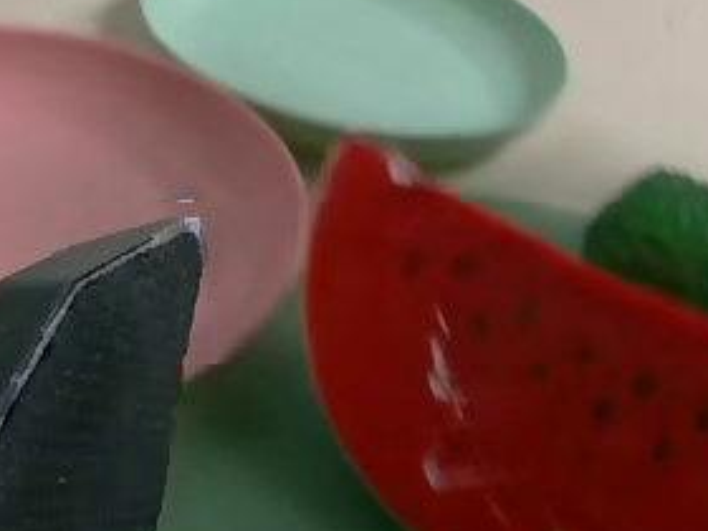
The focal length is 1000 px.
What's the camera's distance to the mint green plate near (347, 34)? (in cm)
Approx. 47.2cm.

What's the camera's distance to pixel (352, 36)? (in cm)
Approx. 47.1cm.

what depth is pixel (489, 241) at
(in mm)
Approx. 233mm.

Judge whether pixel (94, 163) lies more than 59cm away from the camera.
No.

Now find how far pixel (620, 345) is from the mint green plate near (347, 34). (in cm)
Approx. 29.0cm.

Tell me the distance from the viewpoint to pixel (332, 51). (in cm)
Approx. 45.4cm.

